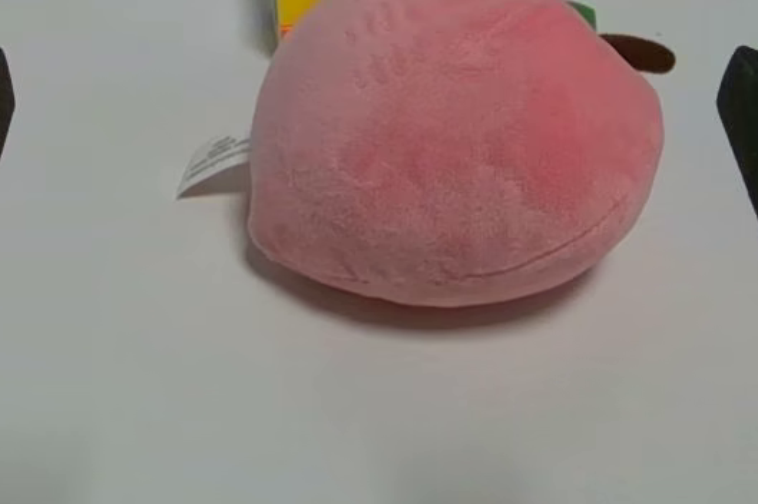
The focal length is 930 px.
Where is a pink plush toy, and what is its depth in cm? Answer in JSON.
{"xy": [456, 131], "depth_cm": 23.5}
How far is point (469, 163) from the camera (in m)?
0.23
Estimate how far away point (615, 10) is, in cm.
42.9
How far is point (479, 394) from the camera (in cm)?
24.9
